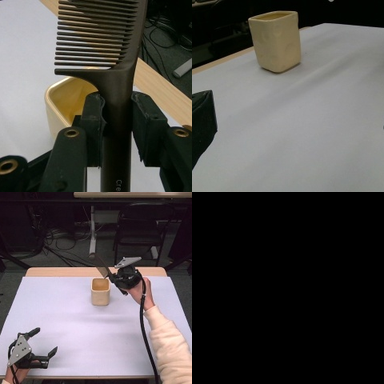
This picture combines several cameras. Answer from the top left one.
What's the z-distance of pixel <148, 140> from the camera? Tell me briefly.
In this image, the depth of pixel <148, 140> is roughly 0.075 metres.
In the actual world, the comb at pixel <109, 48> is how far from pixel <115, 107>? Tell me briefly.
Between the comb at pixel <109, 48> and pixel <115, 107>, the distance is 0.035 metres.
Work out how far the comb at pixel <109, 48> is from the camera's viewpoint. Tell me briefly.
Looking through the camera, the comb at pixel <109, 48> is about 0.101 metres away.
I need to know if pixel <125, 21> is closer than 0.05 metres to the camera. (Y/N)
N
